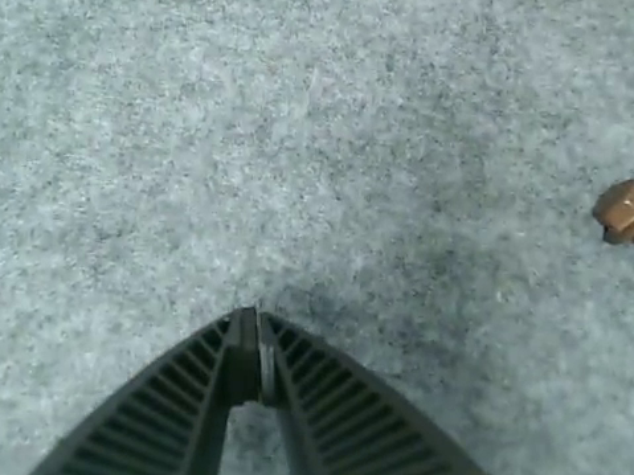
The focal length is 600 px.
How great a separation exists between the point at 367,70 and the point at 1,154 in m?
0.102

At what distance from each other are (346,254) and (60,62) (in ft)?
0.309

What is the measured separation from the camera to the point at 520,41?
0.184m

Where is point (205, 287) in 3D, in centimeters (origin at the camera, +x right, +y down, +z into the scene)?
(-2.8, 1.3, 15.2)

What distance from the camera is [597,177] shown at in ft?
0.575

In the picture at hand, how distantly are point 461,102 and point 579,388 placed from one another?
0.273ft

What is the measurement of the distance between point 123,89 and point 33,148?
0.094 ft

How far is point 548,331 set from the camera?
16.2 centimetres

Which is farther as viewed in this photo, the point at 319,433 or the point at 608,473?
the point at 608,473

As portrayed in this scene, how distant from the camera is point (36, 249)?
14.7 cm

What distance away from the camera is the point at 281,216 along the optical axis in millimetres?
159

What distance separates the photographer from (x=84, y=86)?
0.524ft

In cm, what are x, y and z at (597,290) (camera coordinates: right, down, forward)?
(7.5, 1.4, 16.7)

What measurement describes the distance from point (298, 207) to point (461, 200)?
0.045 metres

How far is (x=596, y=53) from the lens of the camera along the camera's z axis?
186 mm

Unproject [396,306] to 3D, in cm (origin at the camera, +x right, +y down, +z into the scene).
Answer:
(2.1, 1.8, 15.8)

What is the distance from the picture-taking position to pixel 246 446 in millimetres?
146

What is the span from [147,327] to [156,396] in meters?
0.051

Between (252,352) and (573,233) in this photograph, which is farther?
(573,233)

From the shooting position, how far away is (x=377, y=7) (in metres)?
0.180
